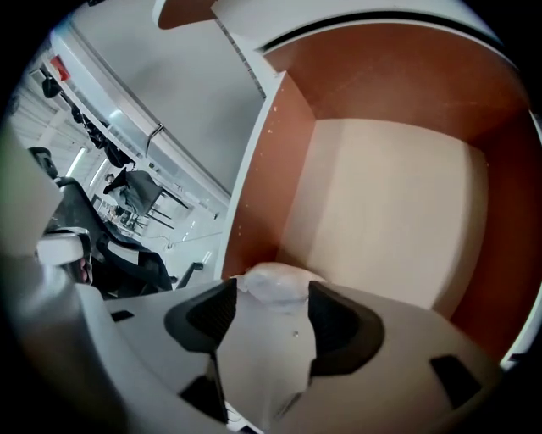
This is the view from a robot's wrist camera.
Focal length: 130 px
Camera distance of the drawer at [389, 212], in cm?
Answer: 12 cm.
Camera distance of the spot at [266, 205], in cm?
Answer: 14 cm.
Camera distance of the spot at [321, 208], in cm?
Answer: 16 cm.
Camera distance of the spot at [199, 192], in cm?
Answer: 61 cm.
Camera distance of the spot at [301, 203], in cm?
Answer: 18 cm.
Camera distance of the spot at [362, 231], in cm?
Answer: 13 cm.
